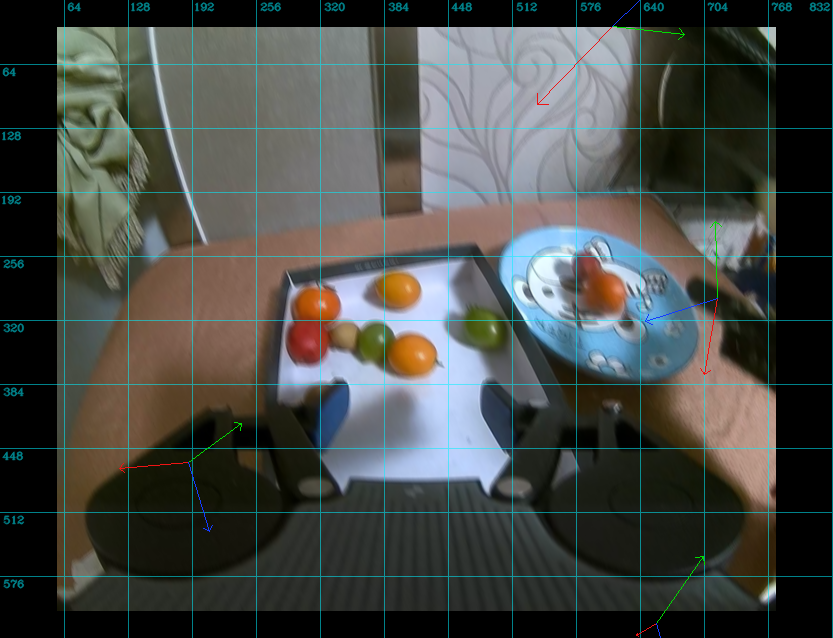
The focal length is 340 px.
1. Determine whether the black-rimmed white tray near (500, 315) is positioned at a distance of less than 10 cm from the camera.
no
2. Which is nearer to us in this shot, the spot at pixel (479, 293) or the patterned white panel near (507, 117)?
the spot at pixel (479, 293)
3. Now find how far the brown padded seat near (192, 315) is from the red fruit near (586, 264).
about 39.6 cm
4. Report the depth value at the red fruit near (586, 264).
about 29.6 cm
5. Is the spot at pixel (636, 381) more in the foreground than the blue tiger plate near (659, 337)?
yes
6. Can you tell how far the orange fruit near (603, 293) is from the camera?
about 25.6 cm
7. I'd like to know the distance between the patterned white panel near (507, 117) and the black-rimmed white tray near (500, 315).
about 36.5 cm
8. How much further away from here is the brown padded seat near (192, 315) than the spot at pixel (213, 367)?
about 4.7 cm
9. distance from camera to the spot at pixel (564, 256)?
about 32.6 cm
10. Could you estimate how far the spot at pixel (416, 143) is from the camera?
about 39.1 cm
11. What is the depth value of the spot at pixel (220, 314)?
about 28.7 cm
